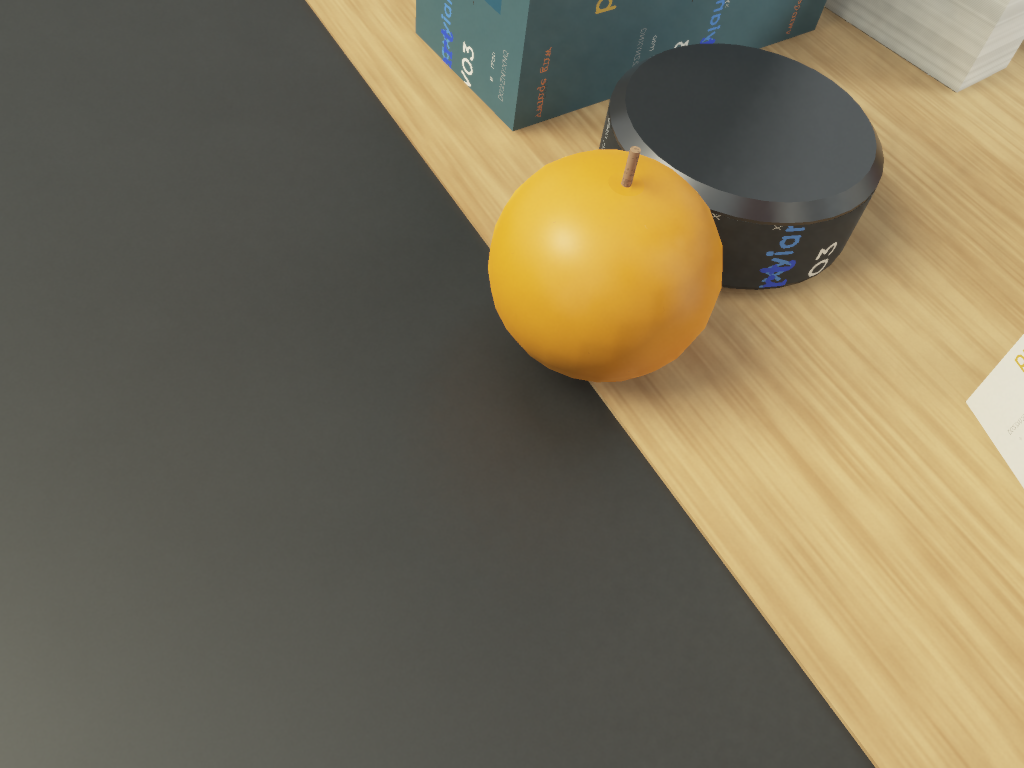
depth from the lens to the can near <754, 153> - 26.3 cm
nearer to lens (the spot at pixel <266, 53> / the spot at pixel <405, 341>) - the spot at pixel <405, 341>
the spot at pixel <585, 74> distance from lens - 31.2 cm
